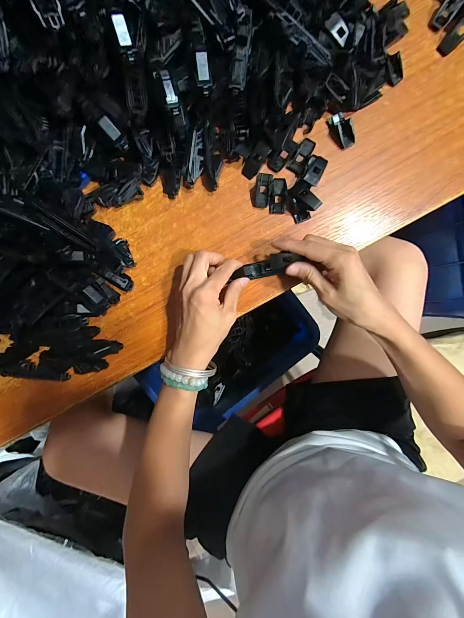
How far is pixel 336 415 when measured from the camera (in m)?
0.450

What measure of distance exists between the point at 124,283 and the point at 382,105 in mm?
374

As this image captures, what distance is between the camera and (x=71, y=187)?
29.6 cm

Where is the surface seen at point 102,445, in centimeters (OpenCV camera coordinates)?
(-18.7, 19.7, 38.8)

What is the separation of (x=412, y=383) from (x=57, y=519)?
841 mm

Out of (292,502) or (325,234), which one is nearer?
(292,502)

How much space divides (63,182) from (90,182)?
44mm

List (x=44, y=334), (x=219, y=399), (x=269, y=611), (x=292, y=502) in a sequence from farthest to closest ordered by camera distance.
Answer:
(x=219, y=399) > (x=44, y=334) > (x=292, y=502) > (x=269, y=611)

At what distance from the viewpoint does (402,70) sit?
1.043 ft

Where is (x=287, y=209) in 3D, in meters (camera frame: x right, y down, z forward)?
(0.067, -0.121, 0.325)

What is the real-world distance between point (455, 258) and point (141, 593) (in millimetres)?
847

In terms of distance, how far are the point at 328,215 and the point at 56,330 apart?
354 mm

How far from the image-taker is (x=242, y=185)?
1.079 feet

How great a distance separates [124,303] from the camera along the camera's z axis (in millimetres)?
332

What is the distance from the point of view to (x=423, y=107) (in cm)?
32.3

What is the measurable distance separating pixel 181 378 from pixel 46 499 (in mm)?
675

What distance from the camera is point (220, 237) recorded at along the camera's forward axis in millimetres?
329

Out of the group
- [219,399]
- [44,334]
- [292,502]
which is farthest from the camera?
[219,399]

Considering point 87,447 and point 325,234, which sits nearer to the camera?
point 325,234

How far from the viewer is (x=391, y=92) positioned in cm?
31.9

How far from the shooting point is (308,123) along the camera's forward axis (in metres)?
0.323

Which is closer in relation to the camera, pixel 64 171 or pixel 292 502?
pixel 292 502

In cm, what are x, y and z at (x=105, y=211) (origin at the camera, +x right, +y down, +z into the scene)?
(-15.7, -12.1, 33.3)
